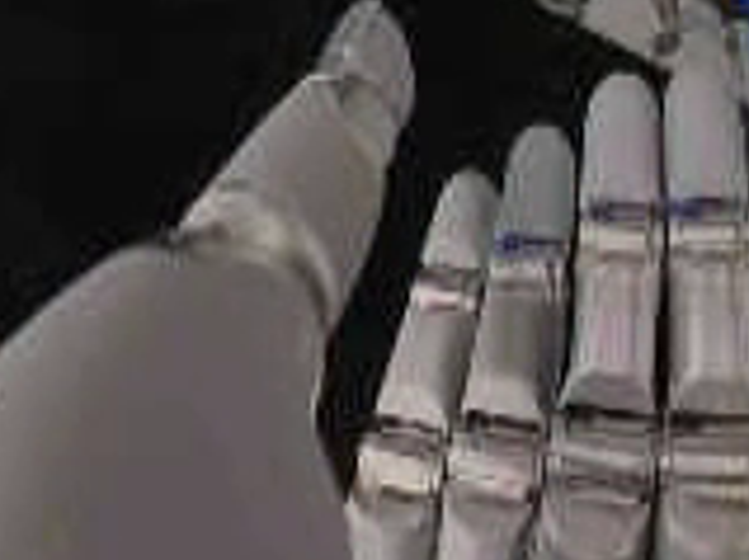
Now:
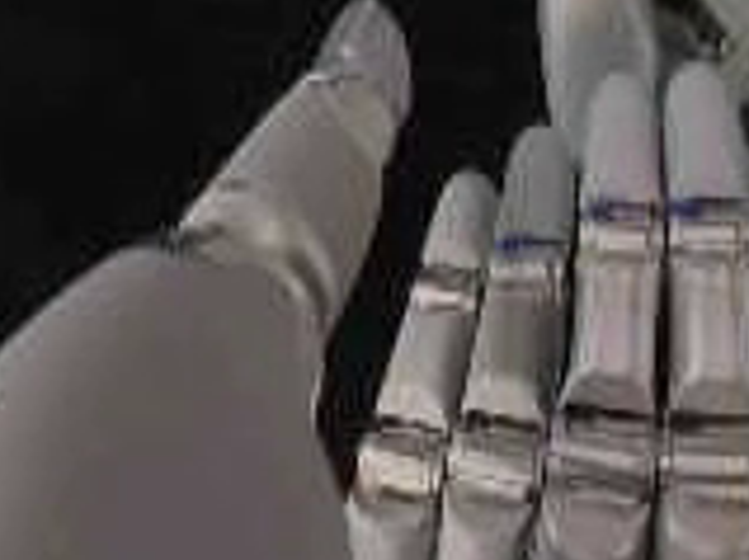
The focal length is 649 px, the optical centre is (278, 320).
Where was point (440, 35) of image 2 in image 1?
[437, 34]
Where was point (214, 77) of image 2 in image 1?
[211, 74]
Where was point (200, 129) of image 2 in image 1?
[198, 125]
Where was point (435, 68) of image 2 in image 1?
[435, 67]
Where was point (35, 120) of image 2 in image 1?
[33, 117]
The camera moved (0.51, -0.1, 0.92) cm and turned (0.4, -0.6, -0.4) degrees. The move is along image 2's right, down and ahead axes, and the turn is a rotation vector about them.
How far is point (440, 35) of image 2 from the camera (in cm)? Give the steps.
In image 1: (437, 34)
Lens distortion: too large to triangulate
Estimated depth ≈ 69.9 cm
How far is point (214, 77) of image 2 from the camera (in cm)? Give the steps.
In image 1: (211, 74)
Lens distortion: too large to triangulate
Estimated depth ≈ 72.0 cm
